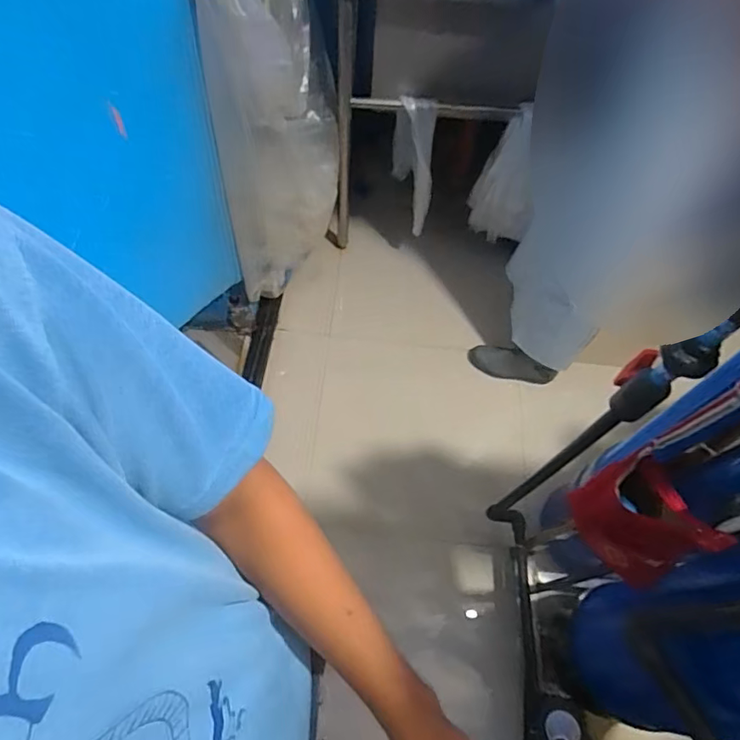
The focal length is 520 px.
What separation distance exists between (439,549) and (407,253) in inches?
35.56

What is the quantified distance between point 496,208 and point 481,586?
3.381 feet

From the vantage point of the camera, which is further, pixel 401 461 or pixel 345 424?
pixel 345 424

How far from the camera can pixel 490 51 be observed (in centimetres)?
120.3

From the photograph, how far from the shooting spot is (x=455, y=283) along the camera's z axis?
174.5 centimetres

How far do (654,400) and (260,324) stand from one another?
105.0 centimetres

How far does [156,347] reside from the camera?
0.244 m

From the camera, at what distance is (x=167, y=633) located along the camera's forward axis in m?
0.239

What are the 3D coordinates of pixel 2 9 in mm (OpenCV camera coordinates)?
(-580, -568, 792)

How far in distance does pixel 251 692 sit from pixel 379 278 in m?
1.431

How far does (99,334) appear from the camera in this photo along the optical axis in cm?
19.8

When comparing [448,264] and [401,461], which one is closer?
[401,461]

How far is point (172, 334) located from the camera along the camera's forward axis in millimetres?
254

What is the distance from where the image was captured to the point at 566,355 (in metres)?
1.412

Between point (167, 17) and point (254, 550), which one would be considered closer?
point (254, 550)

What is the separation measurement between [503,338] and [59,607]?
64.72 inches

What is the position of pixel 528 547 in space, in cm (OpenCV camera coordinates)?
(37.6, 42.1, 124.7)

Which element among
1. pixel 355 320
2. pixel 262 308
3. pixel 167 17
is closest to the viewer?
pixel 167 17

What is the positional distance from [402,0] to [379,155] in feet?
1.974

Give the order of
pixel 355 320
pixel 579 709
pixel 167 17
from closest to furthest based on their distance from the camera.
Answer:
pixel 167 17
pixel 579 709
pixel 355 320

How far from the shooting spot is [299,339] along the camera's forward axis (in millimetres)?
1622

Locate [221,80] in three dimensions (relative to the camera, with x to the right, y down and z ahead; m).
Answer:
(-0.252, -0.492, 0.866)

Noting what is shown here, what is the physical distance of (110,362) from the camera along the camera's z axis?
0.203m
